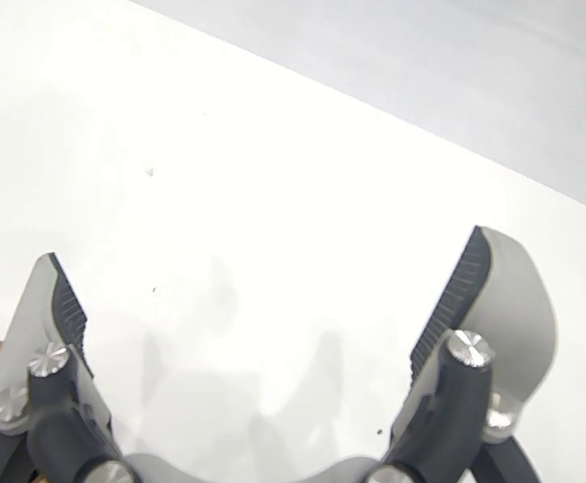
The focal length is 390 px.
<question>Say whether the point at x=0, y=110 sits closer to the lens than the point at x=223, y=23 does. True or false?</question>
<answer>True</answer>
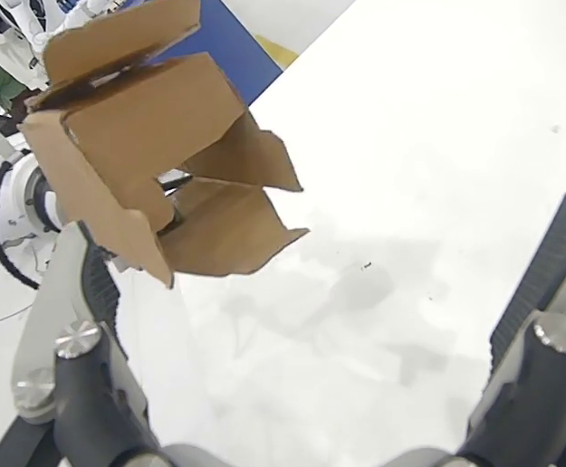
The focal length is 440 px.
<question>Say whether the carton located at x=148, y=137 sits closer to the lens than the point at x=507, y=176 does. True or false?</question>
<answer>True</answer>
